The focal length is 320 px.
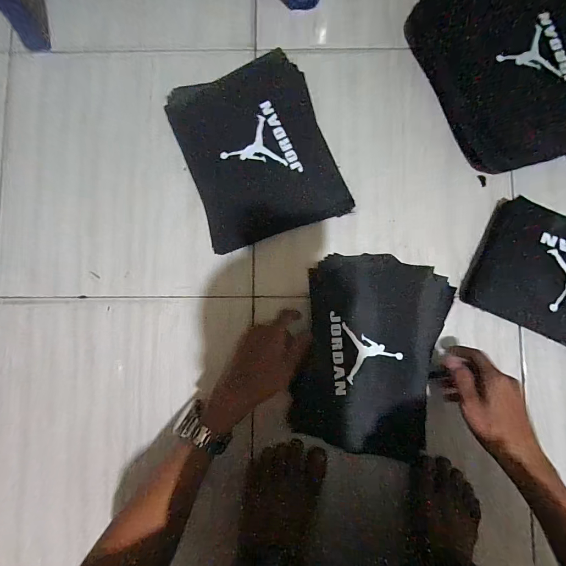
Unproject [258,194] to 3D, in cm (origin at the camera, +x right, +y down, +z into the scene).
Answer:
(-3.6, -13.1, 47.6)

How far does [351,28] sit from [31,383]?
0.746m

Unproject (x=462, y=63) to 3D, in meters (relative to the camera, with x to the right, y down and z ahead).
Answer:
(0.275, -0.336, 0.492)

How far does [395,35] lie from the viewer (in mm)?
510

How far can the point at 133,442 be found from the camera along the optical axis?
0.476 m

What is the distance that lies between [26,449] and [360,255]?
580mm

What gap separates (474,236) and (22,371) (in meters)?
0.714

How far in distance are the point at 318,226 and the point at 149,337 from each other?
0.306 m

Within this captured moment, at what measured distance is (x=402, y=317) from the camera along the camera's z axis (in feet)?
1.535

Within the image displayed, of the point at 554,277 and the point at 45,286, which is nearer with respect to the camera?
the point at 554,277

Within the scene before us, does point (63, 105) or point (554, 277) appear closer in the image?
point (554, 277)

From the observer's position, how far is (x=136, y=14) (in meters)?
0.511

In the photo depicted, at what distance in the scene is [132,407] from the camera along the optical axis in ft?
1.585

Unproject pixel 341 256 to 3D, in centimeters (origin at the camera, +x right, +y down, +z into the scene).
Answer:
(8.9, -4.1, 48.9)

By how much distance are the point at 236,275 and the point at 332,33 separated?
416mm

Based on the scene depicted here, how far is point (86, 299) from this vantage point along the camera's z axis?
0.487 metres

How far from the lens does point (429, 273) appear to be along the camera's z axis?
1.554 ft

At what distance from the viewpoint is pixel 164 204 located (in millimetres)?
494

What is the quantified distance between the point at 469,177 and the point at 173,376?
0.538 m

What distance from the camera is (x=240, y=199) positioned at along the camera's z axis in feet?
1.559
